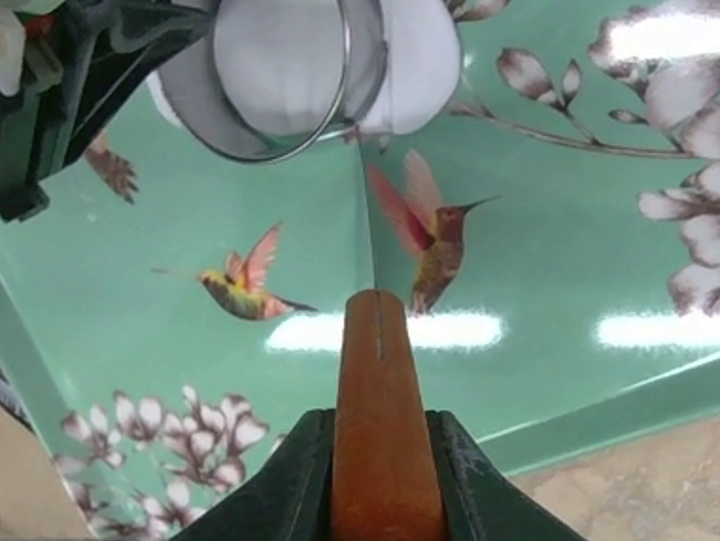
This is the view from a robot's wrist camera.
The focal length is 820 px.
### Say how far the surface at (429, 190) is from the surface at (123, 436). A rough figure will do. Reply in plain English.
About 22 cm apart.

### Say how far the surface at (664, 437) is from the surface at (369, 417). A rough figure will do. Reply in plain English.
About 21 cm apart.

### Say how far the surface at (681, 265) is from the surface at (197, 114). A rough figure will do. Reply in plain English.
About 19 cm apart.

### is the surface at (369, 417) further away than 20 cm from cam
No

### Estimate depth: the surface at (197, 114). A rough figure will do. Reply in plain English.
Looks like 32 cm.

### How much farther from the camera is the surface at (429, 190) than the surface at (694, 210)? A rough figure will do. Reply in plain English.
Around 4 cm, I think.

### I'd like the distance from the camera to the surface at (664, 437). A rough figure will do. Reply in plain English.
About 30 cm from the camera.

